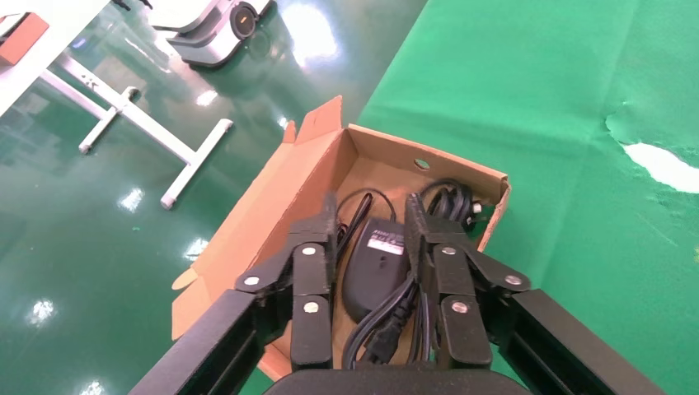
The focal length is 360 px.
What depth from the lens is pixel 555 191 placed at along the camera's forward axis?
13.17 inches

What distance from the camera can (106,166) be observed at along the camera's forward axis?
1.922 metres

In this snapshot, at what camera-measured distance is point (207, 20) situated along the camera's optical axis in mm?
1798

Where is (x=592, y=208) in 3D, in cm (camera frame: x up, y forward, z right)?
(-0.6, 31.7, 21.5)

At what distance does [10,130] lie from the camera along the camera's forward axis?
2499 mm

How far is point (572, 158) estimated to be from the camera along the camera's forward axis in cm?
34.3

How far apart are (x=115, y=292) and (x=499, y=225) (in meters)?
1.633

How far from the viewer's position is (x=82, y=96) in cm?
205.3

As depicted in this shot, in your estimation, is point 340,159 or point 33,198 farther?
point 33,198

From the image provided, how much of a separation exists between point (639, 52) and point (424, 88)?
22.2 cm

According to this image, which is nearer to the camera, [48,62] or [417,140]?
[417,140]

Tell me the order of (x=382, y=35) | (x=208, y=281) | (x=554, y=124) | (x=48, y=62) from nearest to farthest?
(x=554, y=124) < (x=208, y=281) < (x=48, y=62) < (x=382, y=35)

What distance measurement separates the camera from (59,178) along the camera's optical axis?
6.624 feet

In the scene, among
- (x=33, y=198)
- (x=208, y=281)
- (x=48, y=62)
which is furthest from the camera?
(x=33, y=198)

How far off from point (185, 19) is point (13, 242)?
4.859 ft

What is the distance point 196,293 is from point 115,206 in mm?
1588

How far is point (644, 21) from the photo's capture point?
1.244 ft

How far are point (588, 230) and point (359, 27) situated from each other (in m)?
1.701

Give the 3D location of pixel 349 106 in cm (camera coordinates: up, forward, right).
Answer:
(40.7, 153.0, -0.2)

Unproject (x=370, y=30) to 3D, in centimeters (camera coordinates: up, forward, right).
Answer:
(82.1, 171.3, 9.6)

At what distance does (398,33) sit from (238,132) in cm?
87.2

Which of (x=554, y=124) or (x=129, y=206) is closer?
(x=554, y=124)

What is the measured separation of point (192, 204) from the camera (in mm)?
1567
